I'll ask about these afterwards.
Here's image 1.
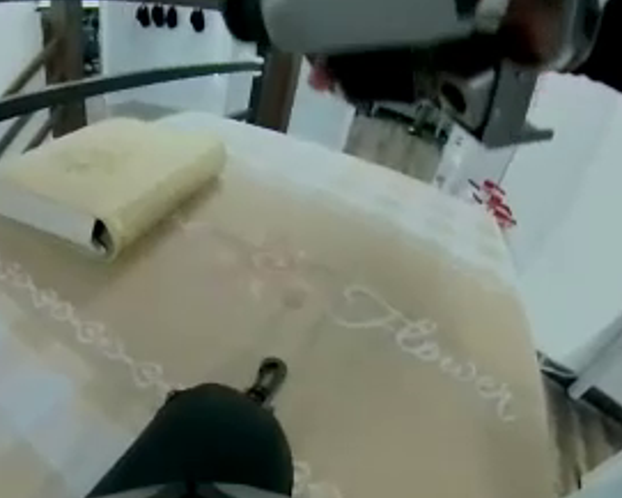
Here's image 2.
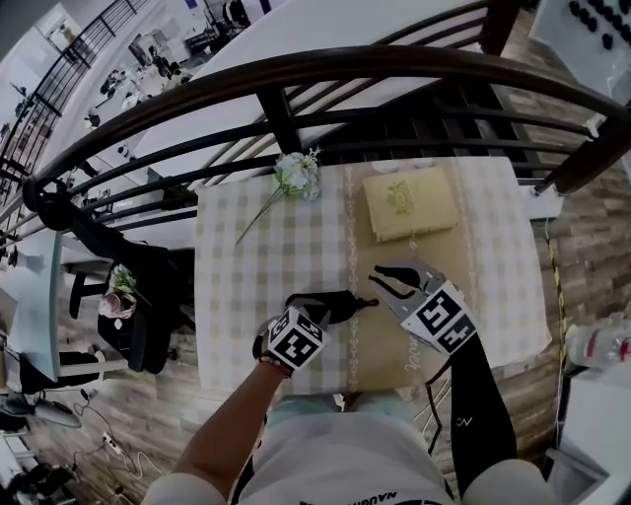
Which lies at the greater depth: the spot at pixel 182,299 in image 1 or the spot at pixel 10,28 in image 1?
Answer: The spot at pixel 10,28 in image 1
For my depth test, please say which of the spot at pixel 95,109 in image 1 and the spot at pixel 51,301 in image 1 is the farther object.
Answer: The spot at pixel 95,109 in image 1
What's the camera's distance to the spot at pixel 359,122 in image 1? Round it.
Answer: About 181 inches
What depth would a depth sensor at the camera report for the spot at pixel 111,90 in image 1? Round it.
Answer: About 23 inches
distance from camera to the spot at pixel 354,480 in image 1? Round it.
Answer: About 6 inches
